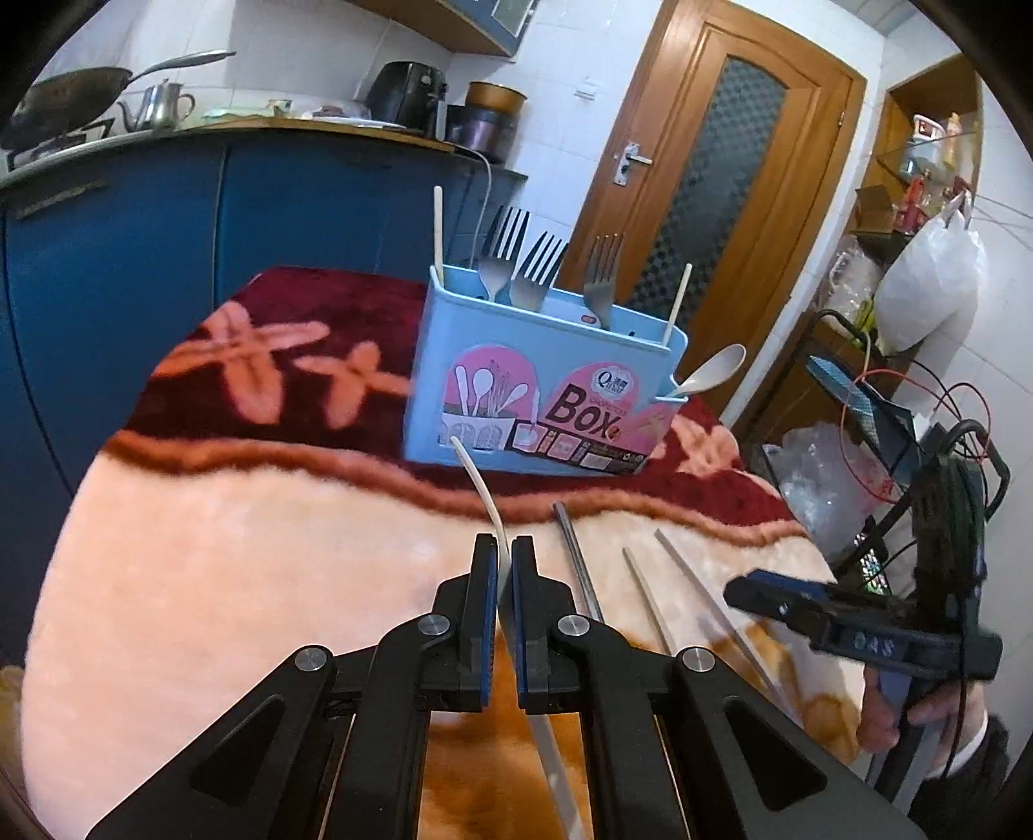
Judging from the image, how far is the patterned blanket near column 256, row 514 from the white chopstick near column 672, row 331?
12.1 inches

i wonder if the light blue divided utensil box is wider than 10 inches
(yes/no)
No

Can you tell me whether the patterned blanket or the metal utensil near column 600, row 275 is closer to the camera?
The patterned blanket

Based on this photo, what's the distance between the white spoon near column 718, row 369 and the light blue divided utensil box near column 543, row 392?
5.7 inches

